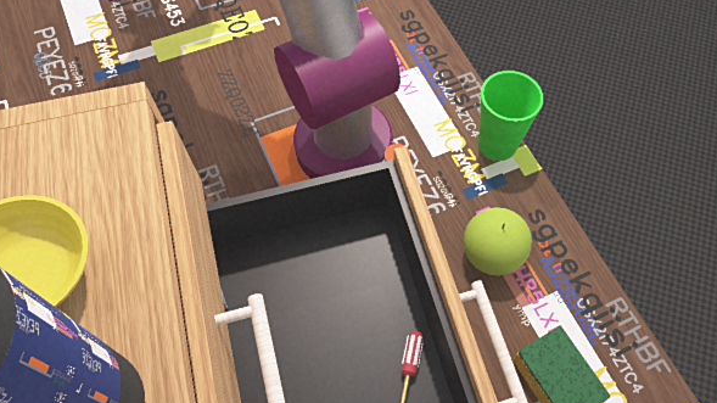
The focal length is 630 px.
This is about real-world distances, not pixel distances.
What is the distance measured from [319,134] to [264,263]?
0.212 m

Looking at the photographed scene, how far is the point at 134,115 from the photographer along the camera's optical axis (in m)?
0.483

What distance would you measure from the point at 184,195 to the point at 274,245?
8.34 inches

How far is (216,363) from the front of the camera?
1.411 feet

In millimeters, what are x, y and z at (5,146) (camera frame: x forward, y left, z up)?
(472, 247, 39)

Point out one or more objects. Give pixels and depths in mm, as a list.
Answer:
- screwdriver (409, 369): 595 mm
- sponge (560, 378): 690 mm

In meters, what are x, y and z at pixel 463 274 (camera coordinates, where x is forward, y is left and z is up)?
(0.796, -0.134, -0.093)

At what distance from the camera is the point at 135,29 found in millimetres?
1003

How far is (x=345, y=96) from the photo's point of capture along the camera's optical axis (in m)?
0.706

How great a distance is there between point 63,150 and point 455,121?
22.28 inches

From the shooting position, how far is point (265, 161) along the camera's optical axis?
2.902 feet

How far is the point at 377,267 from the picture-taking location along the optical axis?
2.168 feet

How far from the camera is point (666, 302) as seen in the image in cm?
167.7

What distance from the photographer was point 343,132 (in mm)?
785
